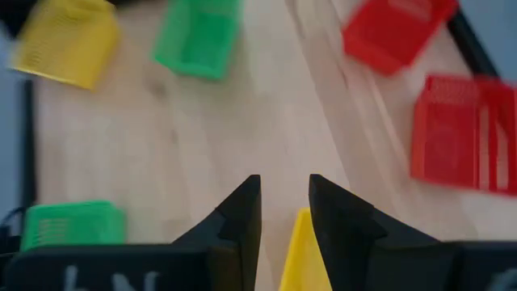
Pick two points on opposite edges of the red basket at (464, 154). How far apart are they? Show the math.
Real span ≈ 15.2 cm
Edges: (463, 186), (468, 79)
Span in the image = √((468 - 463)² + (186 - 79)²) = 107 px
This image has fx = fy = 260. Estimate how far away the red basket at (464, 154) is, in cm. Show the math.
Distance from the camera = focal length · real span / span in the image = 260 · 15.2 / 107 = 36.9 cm
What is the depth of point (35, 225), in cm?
34.7
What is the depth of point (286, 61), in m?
0.447
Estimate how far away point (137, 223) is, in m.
0.391
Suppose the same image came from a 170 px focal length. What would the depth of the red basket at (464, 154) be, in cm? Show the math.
Distance from the camera = focal length · real span / span in the image = 170 · 15.2 / 107 = 24.1 cm
